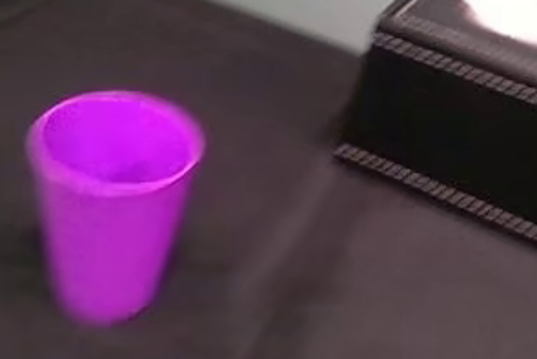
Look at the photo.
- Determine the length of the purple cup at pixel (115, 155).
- 94mm
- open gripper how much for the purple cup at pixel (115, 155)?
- 58mm
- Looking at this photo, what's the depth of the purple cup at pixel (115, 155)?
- 316mm
